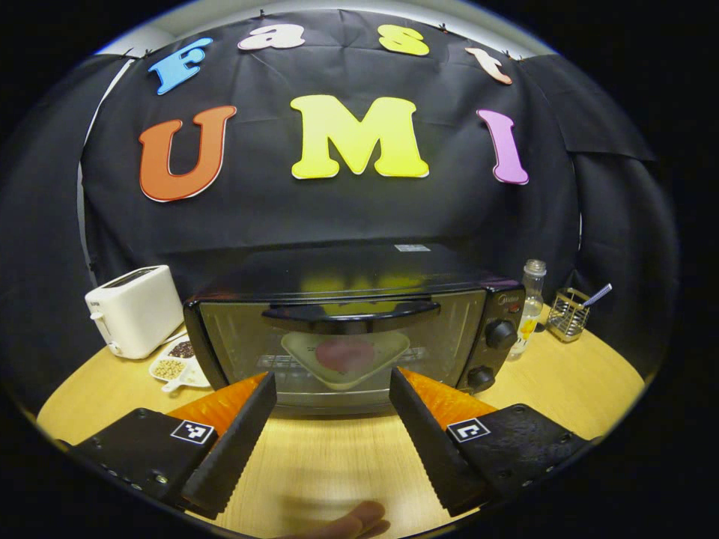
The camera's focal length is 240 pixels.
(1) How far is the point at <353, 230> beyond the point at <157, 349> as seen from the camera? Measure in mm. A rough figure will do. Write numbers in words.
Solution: two hundred twenty-four millimetres
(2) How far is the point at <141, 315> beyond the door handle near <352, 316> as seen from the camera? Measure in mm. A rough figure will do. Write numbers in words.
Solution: one hundred forty-two millimetres
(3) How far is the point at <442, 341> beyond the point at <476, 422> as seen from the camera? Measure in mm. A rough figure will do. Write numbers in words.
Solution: one hundred forty-six millimetres
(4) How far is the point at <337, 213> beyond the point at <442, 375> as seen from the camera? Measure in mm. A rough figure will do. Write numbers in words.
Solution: three hundred eleven millimetres
